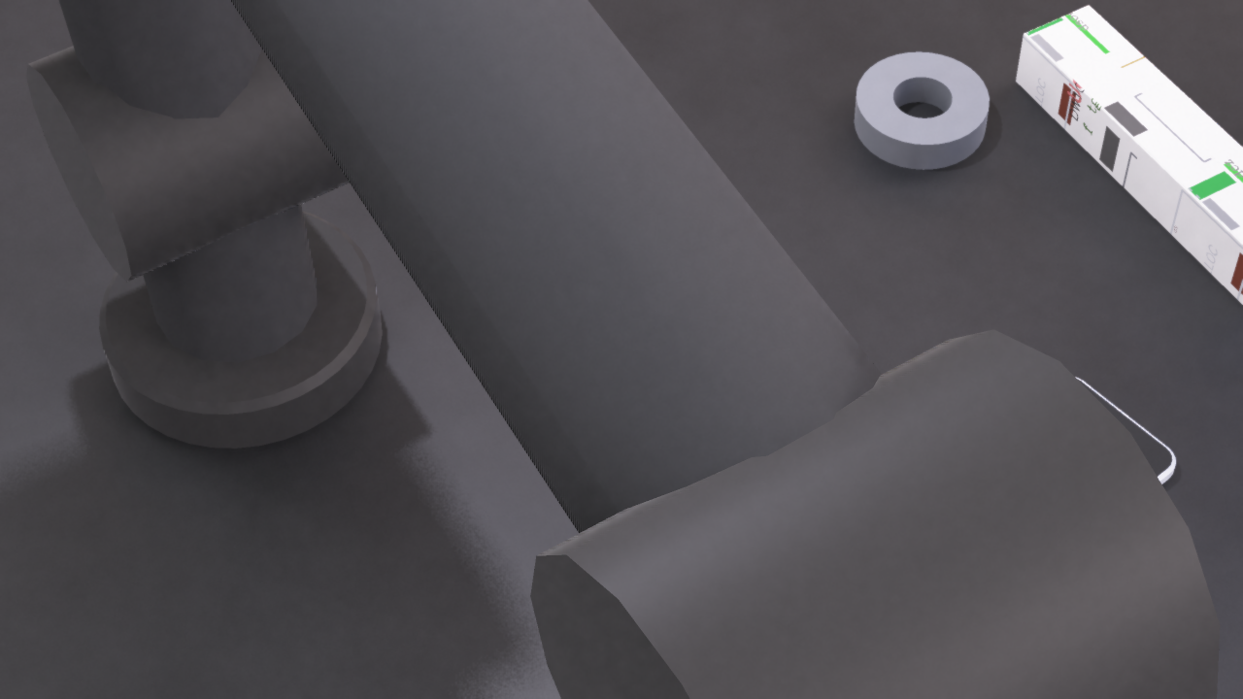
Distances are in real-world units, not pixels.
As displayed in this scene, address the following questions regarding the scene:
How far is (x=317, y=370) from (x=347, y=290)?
0.169ft

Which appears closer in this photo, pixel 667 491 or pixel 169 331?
pixel 667 491

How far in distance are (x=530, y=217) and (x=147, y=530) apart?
0.566 m

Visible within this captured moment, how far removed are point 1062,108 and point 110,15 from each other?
53.4 cm

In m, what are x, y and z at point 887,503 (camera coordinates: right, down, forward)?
(0.055, 0.032, 0.447)

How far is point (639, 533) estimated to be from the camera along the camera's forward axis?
17.85 inches

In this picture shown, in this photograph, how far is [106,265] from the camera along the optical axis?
1134mm

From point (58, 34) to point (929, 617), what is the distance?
93.0 centimetres

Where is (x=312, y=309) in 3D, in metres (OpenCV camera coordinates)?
(-0.152, -0.020, 1.062)

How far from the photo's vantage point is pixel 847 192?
115.6cm

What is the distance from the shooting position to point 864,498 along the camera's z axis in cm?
44.8

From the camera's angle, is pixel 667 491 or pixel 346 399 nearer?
pixel 667 491

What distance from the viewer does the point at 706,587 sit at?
0.435 m

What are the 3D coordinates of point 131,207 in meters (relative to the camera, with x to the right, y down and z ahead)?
(-0.209, -0.061, 0.921)

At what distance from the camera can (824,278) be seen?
111.8cm

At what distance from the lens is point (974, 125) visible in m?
1.159

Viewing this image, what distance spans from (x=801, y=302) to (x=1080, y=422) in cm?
7.5

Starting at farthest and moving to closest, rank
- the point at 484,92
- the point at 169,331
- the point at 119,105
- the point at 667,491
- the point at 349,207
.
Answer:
the point at 349,207 > the point at 169,331 > the point at 119,105 > the point at 484,92 > the point at 667,491

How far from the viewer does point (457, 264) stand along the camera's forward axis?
52.3 cm

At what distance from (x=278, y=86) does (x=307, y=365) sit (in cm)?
16.1

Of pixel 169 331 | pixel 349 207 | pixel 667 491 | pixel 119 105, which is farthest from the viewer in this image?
pixel 349 207

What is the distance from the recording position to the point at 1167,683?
0.460 meters
